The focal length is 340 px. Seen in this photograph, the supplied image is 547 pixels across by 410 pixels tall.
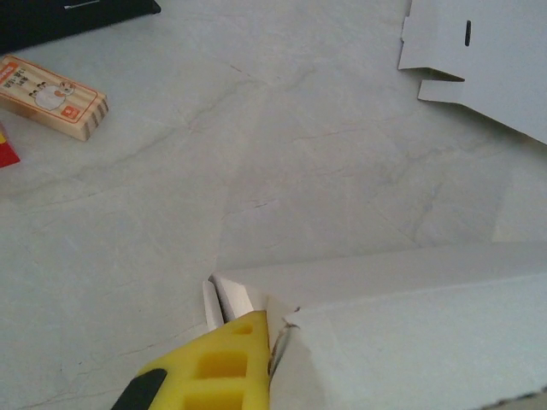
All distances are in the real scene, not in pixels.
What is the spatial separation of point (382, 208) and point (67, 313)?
205mm

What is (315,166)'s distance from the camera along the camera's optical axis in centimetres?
24.1

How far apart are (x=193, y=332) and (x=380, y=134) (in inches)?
8.05

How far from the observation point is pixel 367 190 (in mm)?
246

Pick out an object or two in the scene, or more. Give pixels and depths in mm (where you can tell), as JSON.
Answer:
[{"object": "box wall", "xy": [410, 324]}, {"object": "small wooden block", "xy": [53, 96], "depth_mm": 192}]

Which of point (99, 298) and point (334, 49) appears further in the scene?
point (334, 49)

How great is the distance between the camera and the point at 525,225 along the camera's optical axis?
276 mm

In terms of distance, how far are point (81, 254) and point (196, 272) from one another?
0.199 ft

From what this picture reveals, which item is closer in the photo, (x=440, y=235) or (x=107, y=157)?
(x=107, y=157)

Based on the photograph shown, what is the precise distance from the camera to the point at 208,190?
211 millimetres

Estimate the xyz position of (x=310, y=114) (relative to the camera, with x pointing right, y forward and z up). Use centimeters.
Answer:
(3.3, 26.0, 7.1)

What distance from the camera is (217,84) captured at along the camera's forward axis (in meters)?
0.247

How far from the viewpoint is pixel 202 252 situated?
7.67 inches

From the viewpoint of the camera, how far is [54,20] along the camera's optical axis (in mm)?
211

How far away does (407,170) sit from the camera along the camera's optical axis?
10.41 inches

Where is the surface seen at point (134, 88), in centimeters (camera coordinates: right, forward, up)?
(-9.1, 22.7, 8.0)

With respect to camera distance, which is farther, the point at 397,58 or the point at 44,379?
the point at 397,58

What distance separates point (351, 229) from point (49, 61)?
9.00 inches
